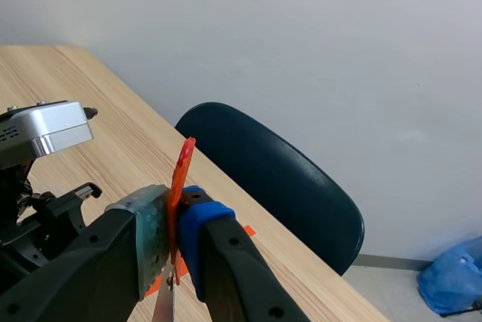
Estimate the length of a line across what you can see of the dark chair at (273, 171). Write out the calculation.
Physical span ~ 41.3 cm
Opposite edges: (199, 105), (360, 249)
Span in the image = sqrt((360 - 199)**2 + (249 - 105)**2) = 216 px
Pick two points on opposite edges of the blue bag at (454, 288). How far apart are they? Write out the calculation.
Physical span ~ 33.2 cm
Opposite edges: (454, 246), (454, 315)
Span in the image = 315 - 246 = 69 px
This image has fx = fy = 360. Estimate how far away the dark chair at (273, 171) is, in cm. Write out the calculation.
Distance from the camera = focal length * physical span / span in the image = 360 * 41.3 / 216 = 68.8 cm
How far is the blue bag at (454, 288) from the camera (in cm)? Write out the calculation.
Distance from the camera = focal length * physical span / span in the image = 360 * 33.2 / 69 = 173.2 cm
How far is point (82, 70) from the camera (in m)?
0.795
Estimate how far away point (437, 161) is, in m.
1.325
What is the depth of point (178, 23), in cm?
87.6
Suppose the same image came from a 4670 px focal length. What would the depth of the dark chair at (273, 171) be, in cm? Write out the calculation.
Distance from the camera = focal length * physical span / span in the image = 4670 * 41.3 / 216 = 892.9 cm
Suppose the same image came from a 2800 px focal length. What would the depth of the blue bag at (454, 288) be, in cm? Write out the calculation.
Distance from the camera = focal length * physical span / span in the image = 2800 * 33.2 / 69 = 1347.2 cm
